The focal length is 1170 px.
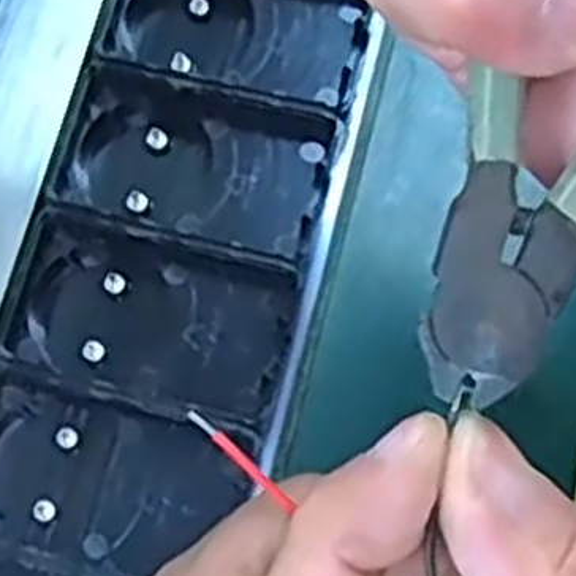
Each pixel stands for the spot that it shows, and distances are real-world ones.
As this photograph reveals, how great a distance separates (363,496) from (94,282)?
14.5 cm

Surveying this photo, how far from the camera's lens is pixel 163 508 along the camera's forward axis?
0.290 m

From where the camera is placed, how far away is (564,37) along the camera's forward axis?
0.174 meters

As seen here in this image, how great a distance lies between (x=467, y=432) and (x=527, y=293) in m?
0.024

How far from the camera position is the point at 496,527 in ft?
0.616

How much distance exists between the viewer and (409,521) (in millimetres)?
185

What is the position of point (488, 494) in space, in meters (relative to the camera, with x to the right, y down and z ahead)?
(0.031, 0.032, 0.188)

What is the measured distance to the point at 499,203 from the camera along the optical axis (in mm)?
185

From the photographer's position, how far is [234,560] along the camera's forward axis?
0.662 feet

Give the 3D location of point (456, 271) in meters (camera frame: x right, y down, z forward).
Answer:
(0.026, -0.003, 0.186)

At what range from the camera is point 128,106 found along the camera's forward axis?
0.322 m

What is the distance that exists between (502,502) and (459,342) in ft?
0.084

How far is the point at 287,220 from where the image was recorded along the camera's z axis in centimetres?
31.0

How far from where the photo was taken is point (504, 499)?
188 mm

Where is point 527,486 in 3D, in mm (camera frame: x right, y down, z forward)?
(38, 31, 190)
